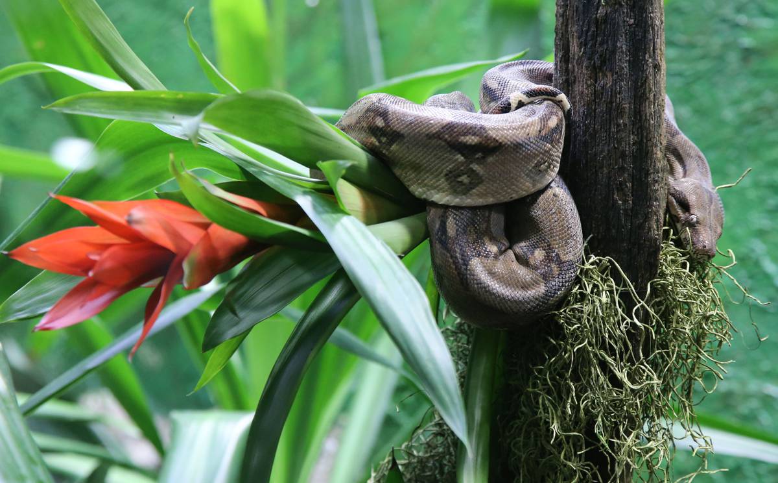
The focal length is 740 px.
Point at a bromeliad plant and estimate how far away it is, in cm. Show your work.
Location: (139, 254)
Edges: (15, 260), (299, 215)
Size in pixels = √((299 - 15)² + (260 - 215)²) = 288 px
Real size ≈ 22.8 cm
Depth = focal length × real size / size in pixels = 740 × 22.8 / 288 = 58.6 cm
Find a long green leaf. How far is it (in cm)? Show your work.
Location: (247, 124)
Edges: (48, 106), (415, 199)
Size in pixels = √((415 - 48)² + (199 - 106)²) = 379 px
Real size ≈ 33.7 cm
Depth = focal length × real size / size in pixels = 740 × 33.7 / 379 = 65.8 cm
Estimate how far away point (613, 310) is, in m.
0.795
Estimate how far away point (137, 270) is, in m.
0.592
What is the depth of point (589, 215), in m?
0.816
